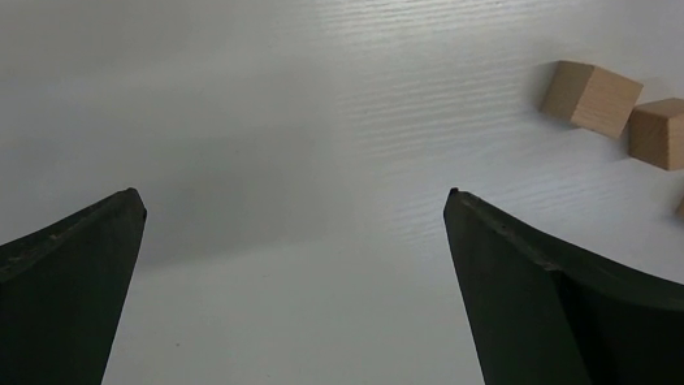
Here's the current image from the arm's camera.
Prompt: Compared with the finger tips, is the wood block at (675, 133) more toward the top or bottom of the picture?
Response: Top

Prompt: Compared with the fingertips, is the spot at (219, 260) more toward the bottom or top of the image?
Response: Bottom

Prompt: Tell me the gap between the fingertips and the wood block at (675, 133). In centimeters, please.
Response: Approx. 21.7 centimetres

